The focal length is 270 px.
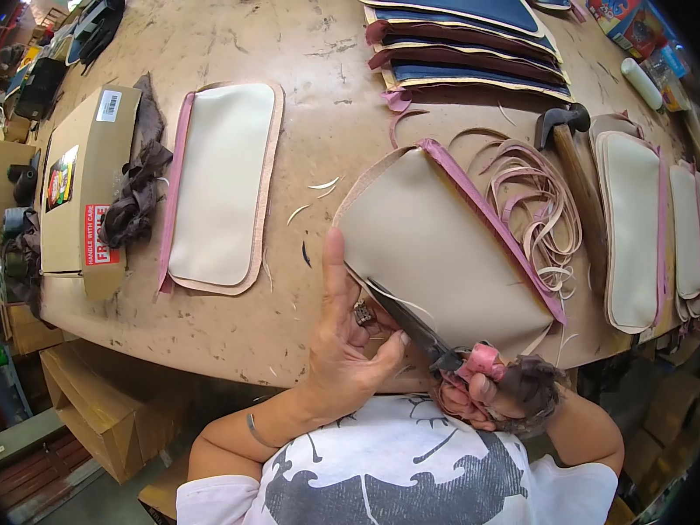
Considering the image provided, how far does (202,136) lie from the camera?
227mm

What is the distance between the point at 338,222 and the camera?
172 millimetres

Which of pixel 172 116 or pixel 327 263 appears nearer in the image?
pixel 327 263

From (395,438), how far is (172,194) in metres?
0.315

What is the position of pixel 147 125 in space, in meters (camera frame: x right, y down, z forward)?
(-0.259, -0.181, 0.240)

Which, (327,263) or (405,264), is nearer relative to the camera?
(327,263)

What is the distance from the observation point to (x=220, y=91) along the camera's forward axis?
0.221 metres

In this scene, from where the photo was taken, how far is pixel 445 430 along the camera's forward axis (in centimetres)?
18.7

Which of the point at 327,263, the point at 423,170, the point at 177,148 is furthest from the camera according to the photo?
the point at 177,148

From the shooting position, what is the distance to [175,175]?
9.08 inches

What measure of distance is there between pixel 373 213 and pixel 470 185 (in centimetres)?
8.3

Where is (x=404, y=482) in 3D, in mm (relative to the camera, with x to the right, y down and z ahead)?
(45, 167, 152)

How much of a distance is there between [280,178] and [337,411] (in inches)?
8.04

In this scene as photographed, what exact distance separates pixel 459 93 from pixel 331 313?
0.231m

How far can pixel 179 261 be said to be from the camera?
23.9 cm

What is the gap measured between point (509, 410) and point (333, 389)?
13.4 centimetres

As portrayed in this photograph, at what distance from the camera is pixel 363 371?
6.63 inches

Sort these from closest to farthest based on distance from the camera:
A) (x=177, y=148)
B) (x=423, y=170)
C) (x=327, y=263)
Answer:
1. (x=327, y=263)
2. (x=423, y=170)
3. (x=177, y=148)

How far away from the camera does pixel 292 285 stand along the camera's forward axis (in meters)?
0.241

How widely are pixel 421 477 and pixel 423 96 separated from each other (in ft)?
1.071

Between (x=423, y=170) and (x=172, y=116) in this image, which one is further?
(x=172, y=116)

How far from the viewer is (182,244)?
23.9cm

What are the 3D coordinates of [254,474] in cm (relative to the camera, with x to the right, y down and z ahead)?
(-8.8, 20.4, 18.6)
